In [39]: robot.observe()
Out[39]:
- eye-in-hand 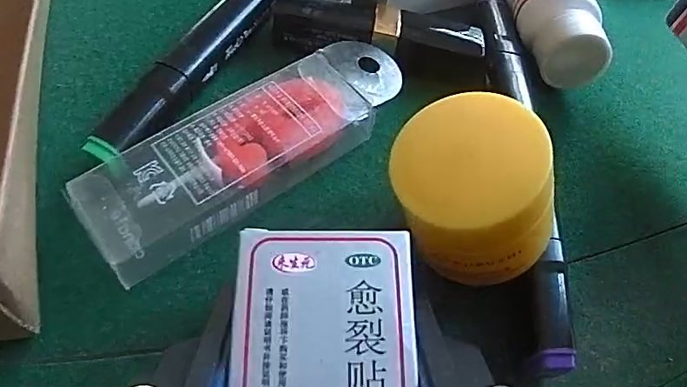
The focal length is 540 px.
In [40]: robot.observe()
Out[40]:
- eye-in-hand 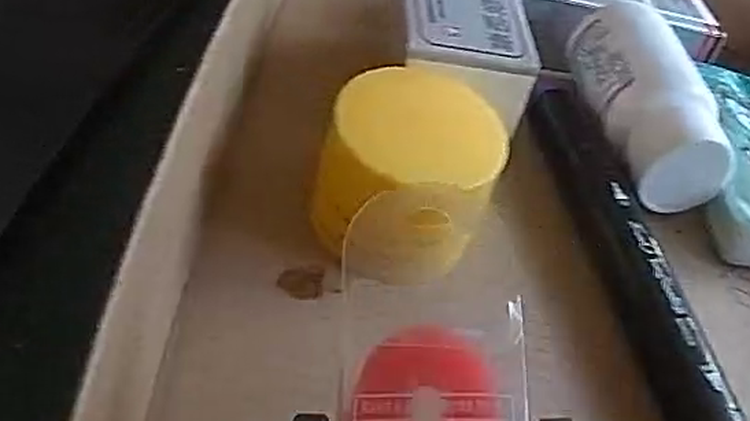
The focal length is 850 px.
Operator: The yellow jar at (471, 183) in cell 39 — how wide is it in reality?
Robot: About 0.038 m.
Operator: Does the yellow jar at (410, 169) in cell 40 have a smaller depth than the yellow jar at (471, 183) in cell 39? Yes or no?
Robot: No.
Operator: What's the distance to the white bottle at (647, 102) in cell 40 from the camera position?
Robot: About 0.218 m.
